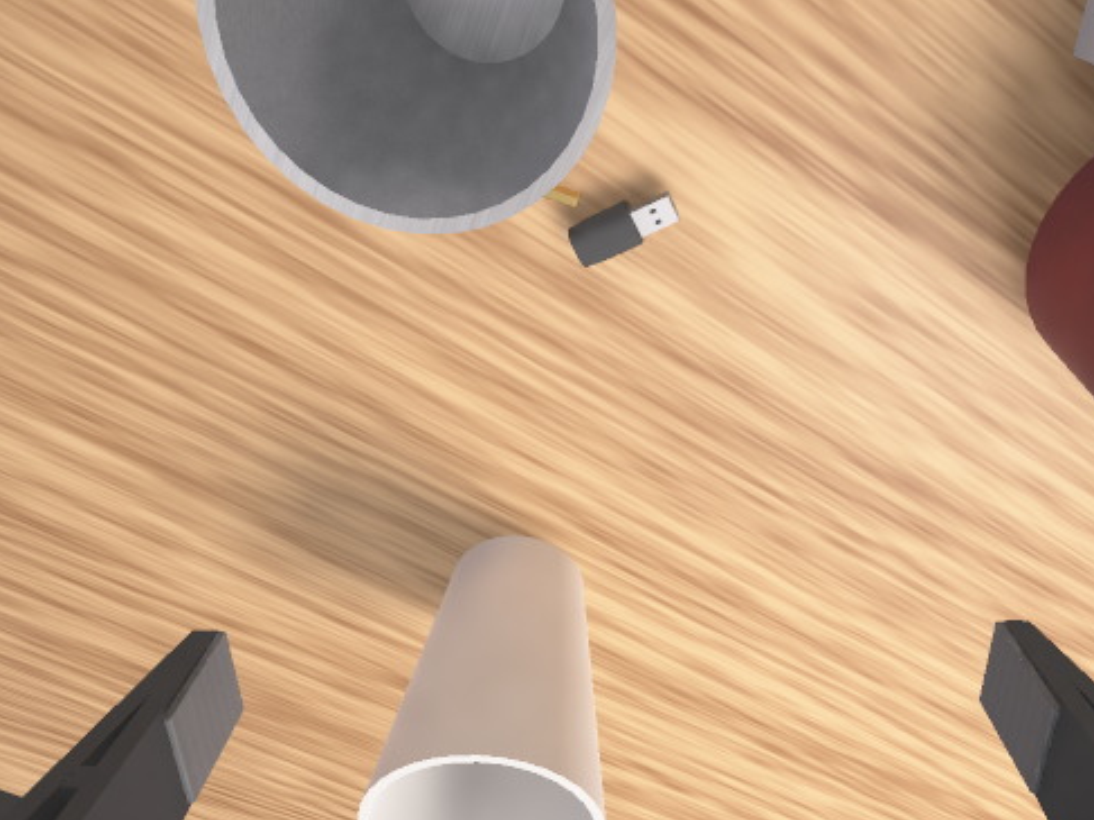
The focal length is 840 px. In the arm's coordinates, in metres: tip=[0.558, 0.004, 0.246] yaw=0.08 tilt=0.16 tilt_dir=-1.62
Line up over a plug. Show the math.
Plug: at (621, 228)
Spot straight below the gripper: (616, 250)
Error right in the picture ≈ 0.002 m
Error up in the picture ≈ 0.007 m
Picture right, in the arm's axes = (cos(yaw), sin(yaw)) = (cos(0.08), sin(0.08)) = (0.997, 0.080)
Picture up, in the arm's axes = (-sin(yaw), cos(yaw)) = (-0.080, 0.997)
Move = error right · picture right + error up · picture up = 0.002 · (0.997, 0.080) + 0.007 · (-0.080, 0.997) = (0.001, 0.007) m
New position = tip + move = (0.558, 0.004) + (0.001, 0.007) = (0.559, 0.011) m
Length of the move = √(0.001² + 0.007²) = 0.007 m
Lined up before the move (within 0.02 m)? 0.007 < 0.02, so yes
